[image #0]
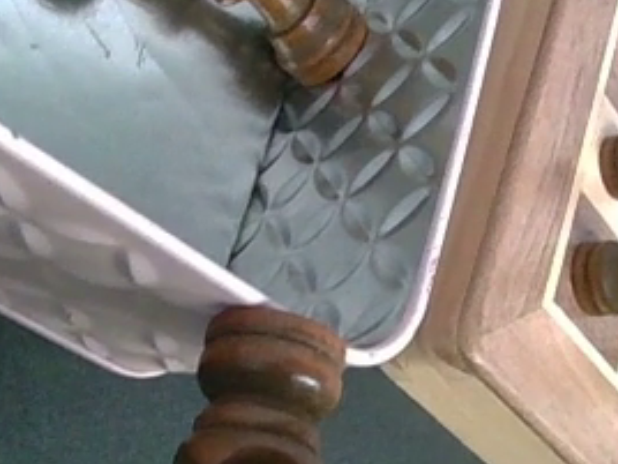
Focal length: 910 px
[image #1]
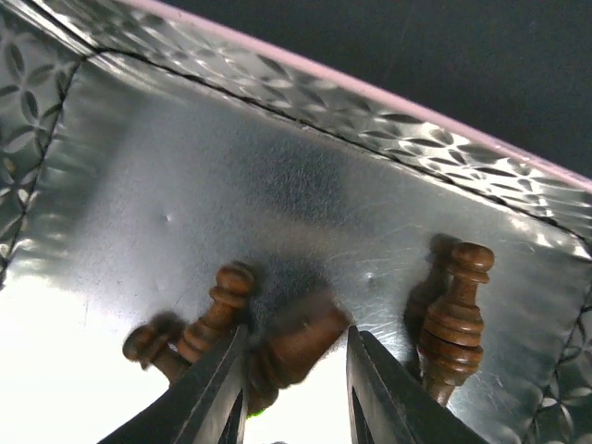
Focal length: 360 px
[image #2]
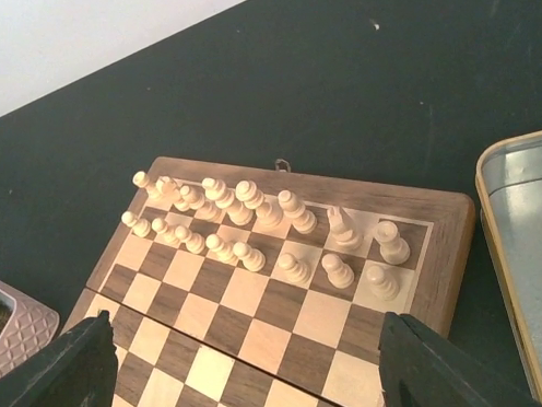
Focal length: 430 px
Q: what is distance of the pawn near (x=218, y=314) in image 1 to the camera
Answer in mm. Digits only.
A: 98
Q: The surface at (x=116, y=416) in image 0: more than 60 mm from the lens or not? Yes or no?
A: yes
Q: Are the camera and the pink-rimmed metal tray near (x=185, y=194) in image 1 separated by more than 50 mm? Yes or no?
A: yes
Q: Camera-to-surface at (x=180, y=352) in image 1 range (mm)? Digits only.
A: 96
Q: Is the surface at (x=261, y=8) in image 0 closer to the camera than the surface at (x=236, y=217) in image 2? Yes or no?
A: yes
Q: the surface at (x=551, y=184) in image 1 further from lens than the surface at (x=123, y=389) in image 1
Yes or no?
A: no
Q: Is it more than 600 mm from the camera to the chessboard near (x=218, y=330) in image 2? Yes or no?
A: no
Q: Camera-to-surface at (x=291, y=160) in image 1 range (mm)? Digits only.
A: 109
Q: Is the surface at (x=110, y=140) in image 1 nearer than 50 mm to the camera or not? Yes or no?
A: no
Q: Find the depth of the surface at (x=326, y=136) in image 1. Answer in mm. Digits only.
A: 108
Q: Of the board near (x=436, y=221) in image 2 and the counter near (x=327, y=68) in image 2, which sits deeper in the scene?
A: counter
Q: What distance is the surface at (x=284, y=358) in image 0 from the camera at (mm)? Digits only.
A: 95
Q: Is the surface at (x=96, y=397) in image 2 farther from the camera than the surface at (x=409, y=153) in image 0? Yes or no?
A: no
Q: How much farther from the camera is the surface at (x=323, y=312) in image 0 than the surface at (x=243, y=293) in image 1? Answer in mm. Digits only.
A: 28
